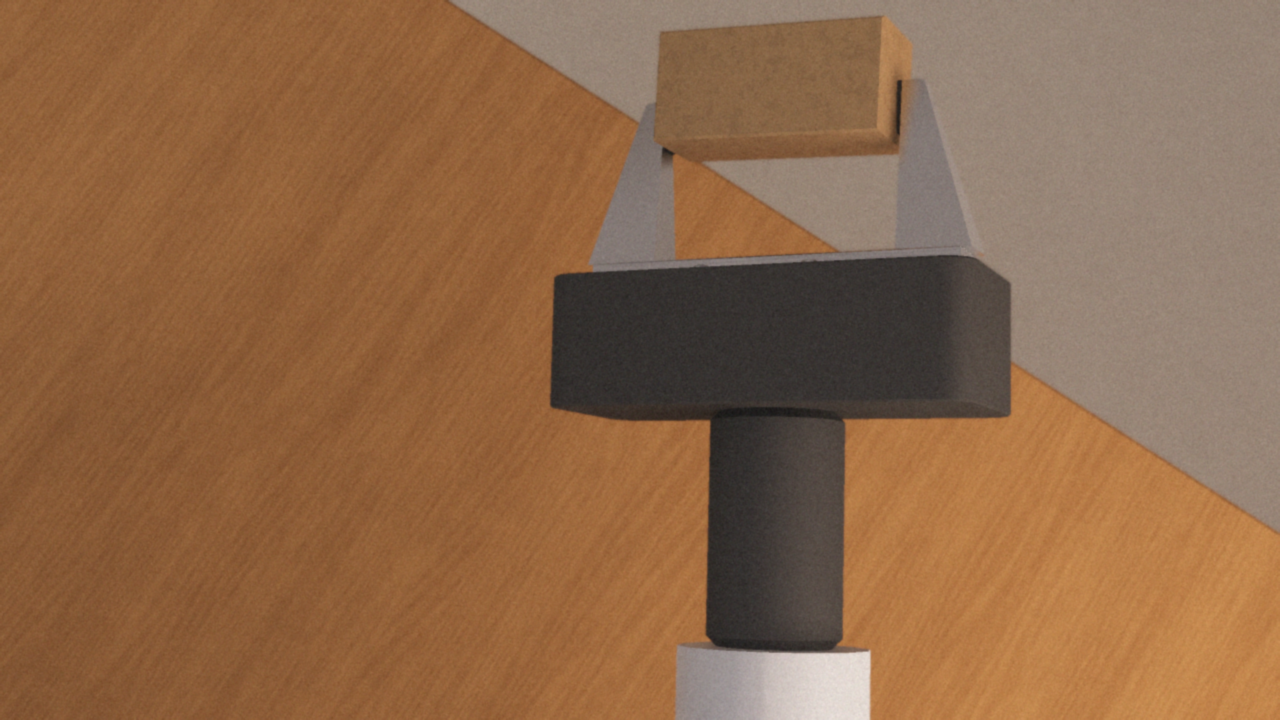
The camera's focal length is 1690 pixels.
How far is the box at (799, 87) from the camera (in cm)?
52.1
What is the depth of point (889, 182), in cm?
169.0
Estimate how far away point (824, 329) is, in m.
0.48
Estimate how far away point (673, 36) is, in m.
0.53
